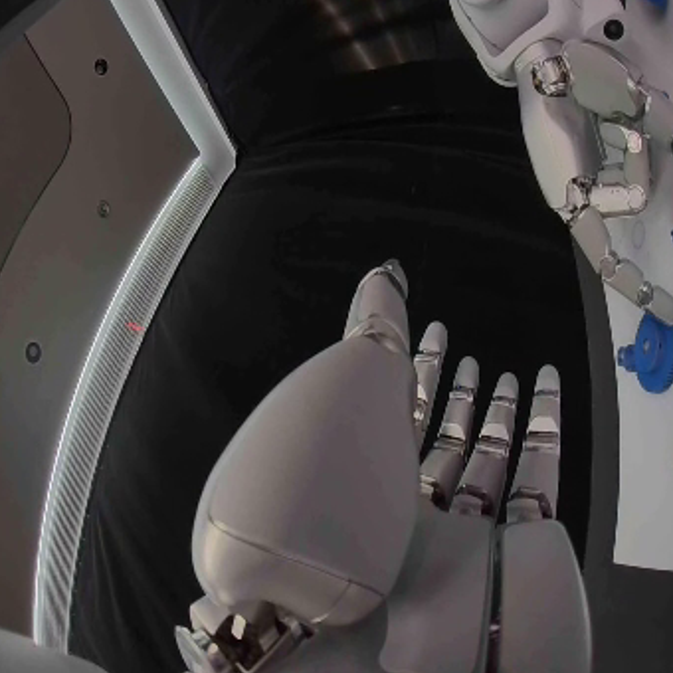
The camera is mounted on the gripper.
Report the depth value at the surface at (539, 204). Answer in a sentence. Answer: From the viewpoint of this photo, the surface at (539, 204) is 55.5 cm away.
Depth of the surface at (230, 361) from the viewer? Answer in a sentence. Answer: The estimated depth of the surface at (230, 361) from the camera is 78.4 cm.
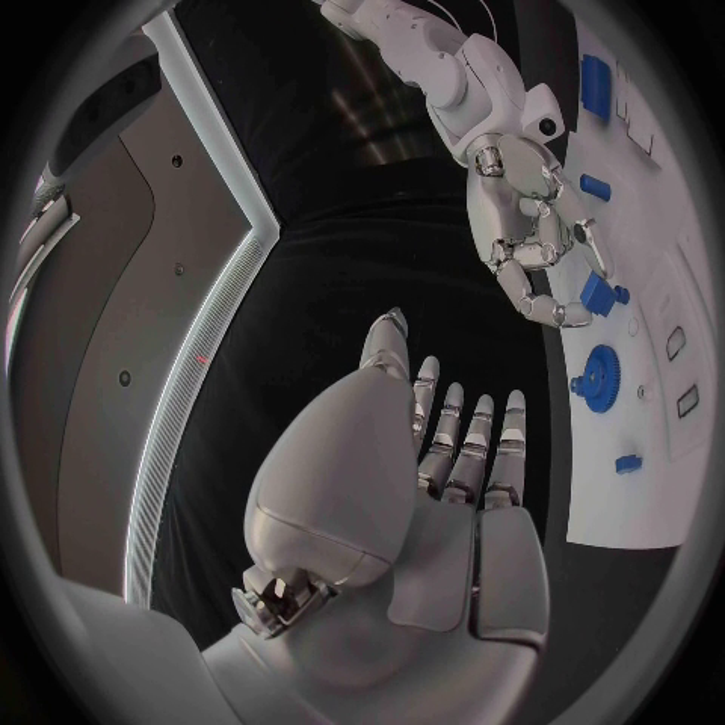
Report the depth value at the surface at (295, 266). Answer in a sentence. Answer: From the viewpoint of this photo, the surface at (295, 266) is 103.8 cm away.
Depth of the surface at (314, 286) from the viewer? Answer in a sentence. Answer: The estimated depth of the surface at (314, 286) from the camera is 90.0 cm.
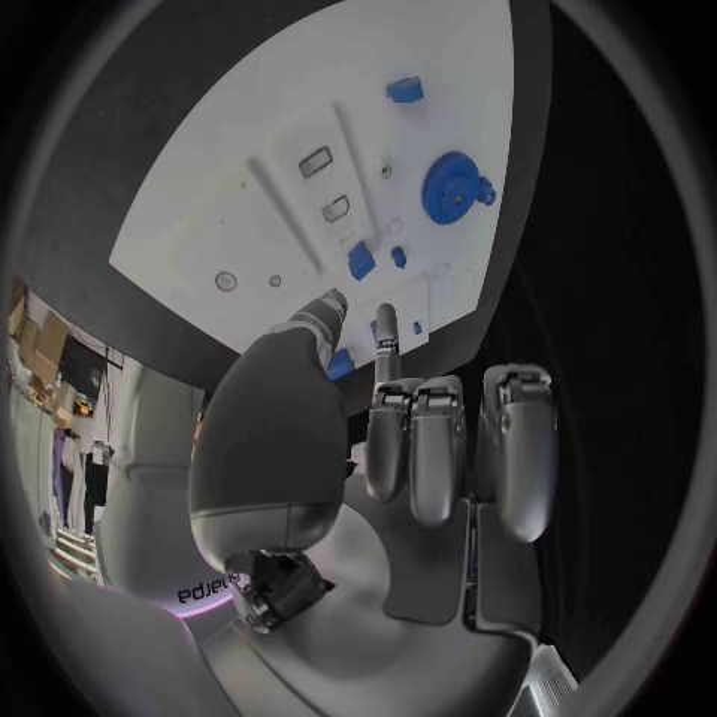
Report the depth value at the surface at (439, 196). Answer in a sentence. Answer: From the viewpoint of this photo, the surface at (439, 196) is 15.1 cm away.
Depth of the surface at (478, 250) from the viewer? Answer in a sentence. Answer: The estimated depth of the surface at (478, 250) from the camera is 22.0 cm.
